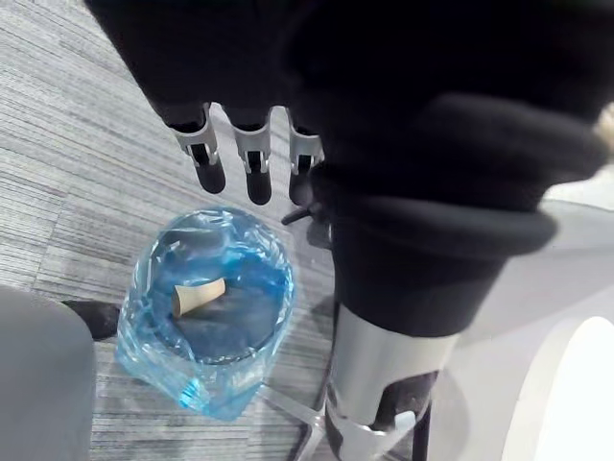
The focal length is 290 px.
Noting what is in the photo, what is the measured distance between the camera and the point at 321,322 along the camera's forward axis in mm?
802

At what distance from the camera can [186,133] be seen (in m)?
0.131

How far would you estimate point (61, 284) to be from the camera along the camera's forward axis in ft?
1.634

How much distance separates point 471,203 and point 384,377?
0.047 metres

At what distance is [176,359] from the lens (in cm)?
35.7

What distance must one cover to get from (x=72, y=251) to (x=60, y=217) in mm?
61

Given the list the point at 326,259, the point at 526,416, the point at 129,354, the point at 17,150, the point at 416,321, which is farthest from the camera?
the point at 326,259

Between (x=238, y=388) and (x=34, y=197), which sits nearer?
(x=238, y=388)

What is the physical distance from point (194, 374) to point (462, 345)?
2.177 feet

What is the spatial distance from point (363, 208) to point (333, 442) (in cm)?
8.6

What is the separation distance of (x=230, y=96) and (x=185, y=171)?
0.635 meters

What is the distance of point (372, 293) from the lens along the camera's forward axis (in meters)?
0.061

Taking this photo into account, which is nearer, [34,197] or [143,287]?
[143,287]

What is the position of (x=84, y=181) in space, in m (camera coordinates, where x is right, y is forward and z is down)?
(-0.418, 0.531, -0.105)

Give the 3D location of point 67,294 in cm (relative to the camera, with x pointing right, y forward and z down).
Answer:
(-42.4, 50.1, 9.5)

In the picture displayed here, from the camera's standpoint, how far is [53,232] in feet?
1.634

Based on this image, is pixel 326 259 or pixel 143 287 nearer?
pixel 143 287

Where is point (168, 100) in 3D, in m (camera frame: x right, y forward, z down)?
(-0.038, 0.076, -0.036)

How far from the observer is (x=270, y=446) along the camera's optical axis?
27.09 inches

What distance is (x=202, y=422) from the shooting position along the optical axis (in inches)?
24.01

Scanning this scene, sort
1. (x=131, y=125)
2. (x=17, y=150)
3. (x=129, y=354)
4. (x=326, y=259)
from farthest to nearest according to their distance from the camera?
1. (x=326, y=259)
2. (x=131, y=125)
3. (x=17, y=150)
4. (x=129, y=354)

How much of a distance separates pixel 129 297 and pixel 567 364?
469 millimetres

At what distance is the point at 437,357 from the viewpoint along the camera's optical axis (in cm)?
6.8
